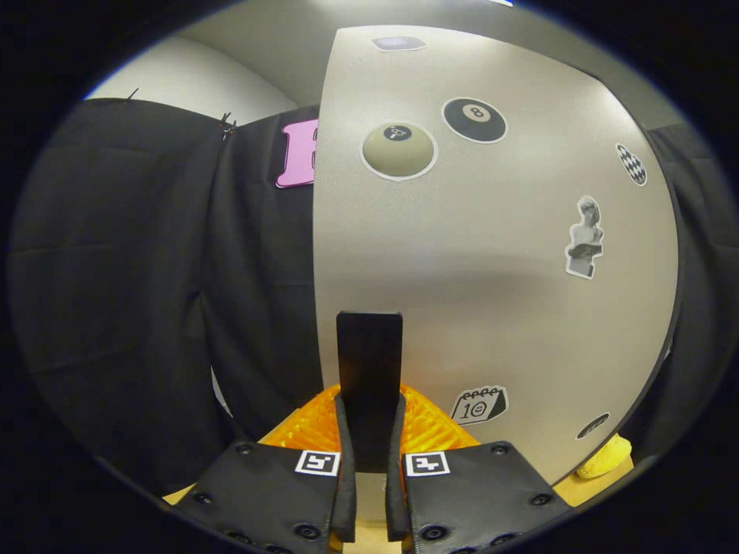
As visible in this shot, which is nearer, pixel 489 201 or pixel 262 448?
pixel 262 448

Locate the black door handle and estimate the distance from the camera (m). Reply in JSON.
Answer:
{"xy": [369, 370], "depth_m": 0.103}

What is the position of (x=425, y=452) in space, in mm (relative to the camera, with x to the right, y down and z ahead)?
(19, 69, 63)

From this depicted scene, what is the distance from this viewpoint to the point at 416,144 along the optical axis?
0.124 metres

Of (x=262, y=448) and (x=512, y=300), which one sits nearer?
(x=262, y=448)

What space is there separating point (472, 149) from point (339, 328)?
0.436 ft

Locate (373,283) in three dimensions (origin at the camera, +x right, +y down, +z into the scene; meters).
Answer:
(0.002, 0.004, 0.135)

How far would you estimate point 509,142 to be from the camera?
0.366 ft

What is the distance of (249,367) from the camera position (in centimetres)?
31.3

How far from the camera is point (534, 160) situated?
10.9 cm

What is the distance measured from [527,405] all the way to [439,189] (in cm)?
17.3

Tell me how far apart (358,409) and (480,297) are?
93 mm

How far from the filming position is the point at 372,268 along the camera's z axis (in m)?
0.135

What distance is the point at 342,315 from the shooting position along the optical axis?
0.336 feet

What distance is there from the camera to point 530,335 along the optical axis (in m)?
0.121

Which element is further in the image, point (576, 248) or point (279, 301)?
point (279, 301)

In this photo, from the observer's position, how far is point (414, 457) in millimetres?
61

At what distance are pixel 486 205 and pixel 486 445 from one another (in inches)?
5.05
